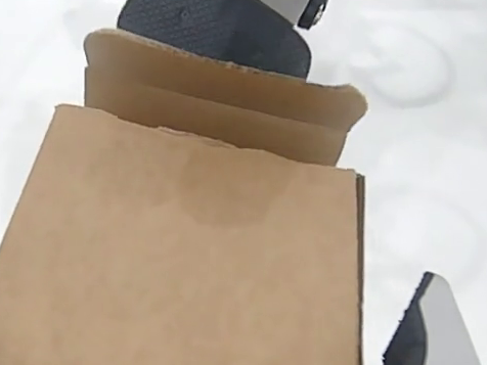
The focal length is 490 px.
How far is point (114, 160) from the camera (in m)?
0.123
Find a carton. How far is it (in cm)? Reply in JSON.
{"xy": [178, 321], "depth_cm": 10.1}
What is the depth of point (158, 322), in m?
0.100
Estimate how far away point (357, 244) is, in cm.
11.7
